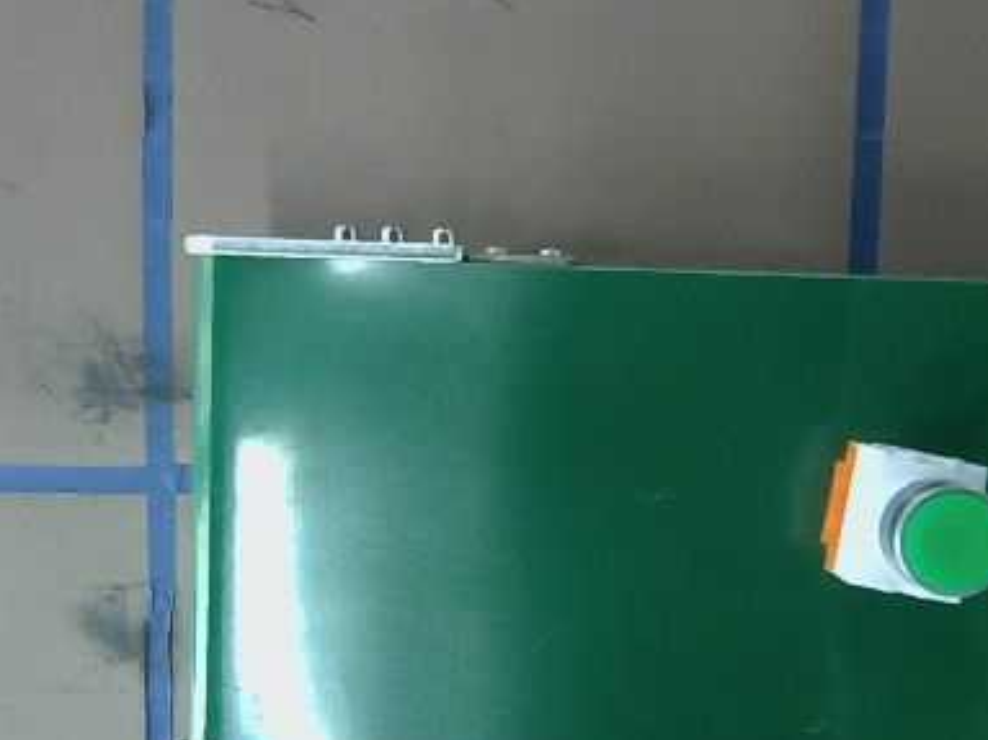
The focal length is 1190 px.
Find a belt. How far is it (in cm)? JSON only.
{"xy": [527, 524], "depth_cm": 35.1}
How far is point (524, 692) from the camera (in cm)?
35.4
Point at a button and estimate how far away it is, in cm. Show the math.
Position in the image: (911, 529)
Edge pixels: (955, 488), (955, 599)
Apparent span = 599 - 488 = 111 px
Physical span ≈ 2.8 cm
Distance = focal length · physical span / apparent span = 1190 · 2.8 / 111 = 30.0 cm
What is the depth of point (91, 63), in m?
0.414
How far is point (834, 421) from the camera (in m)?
0.344
